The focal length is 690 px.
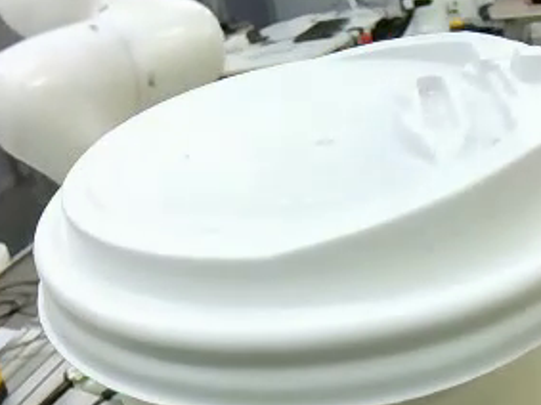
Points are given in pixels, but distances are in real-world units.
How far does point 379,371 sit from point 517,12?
1868 millimetres

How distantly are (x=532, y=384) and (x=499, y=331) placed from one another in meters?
0.016

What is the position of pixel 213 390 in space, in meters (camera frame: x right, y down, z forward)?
(-0.006, 0.019, 0.068)

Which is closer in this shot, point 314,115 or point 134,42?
point 314,115

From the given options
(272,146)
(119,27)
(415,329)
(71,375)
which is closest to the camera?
(415,329)

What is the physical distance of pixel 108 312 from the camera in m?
0.072

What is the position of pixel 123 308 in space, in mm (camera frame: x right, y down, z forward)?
(-15, 11, 71)

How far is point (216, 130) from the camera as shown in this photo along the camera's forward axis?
0.307 feet

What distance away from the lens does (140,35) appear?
24.95 inches

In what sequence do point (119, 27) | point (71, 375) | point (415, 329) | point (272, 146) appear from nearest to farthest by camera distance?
point (415, 329) → point (272, 146) → point (119, 27) → point (71, 375)

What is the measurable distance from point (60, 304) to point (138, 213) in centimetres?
1.4

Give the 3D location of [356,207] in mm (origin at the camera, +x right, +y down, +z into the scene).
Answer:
(8, 0, 67)

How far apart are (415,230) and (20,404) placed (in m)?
0.822

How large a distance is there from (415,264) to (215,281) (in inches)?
0.76

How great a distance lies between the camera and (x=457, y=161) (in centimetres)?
6.9

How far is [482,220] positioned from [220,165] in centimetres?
3.3

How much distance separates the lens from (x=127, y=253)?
2.79 inches

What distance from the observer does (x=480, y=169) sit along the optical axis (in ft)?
0.218

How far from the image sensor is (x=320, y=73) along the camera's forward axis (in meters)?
0.105

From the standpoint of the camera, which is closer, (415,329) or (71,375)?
(415,329)

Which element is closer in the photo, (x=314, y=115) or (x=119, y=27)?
(x=314, y=115)

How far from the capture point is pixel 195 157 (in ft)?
0.287

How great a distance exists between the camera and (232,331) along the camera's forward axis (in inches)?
2.55
